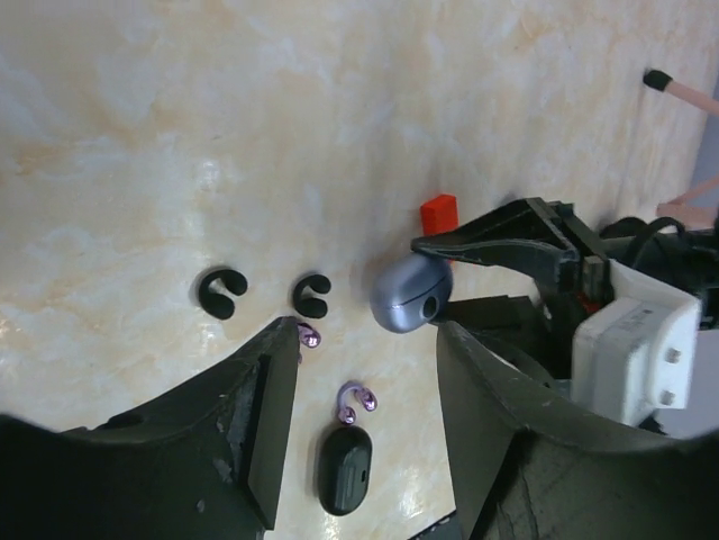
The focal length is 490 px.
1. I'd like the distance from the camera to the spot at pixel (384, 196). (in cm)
32.5 cm
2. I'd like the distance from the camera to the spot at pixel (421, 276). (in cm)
30.8 cm
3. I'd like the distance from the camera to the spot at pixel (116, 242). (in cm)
22.1 cm
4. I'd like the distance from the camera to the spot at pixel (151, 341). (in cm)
24.3 cm
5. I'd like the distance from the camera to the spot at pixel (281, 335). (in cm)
12.4 cm
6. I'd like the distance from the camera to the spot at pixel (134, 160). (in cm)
21.7 cm
